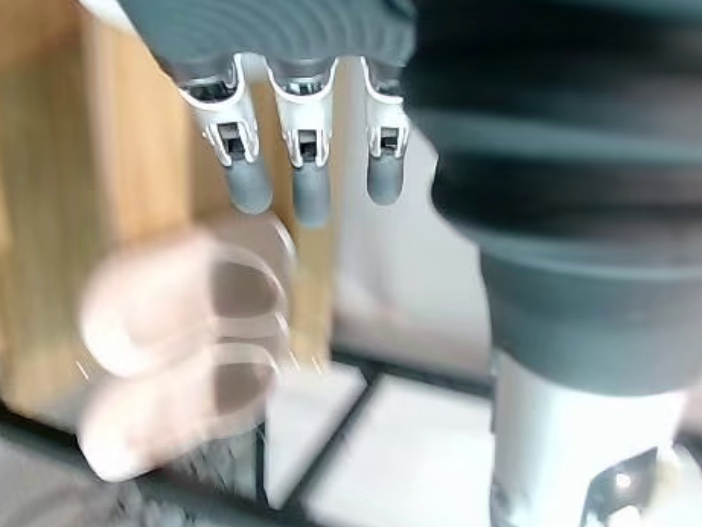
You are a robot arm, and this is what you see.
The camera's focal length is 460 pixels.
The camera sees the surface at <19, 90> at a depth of fifteen inches.
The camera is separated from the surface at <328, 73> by four inches.
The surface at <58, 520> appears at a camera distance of thirty-two inches.
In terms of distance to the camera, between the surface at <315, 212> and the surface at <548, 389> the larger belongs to the surface at <315, 212>.
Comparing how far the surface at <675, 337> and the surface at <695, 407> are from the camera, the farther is the surface at <695, 407>.
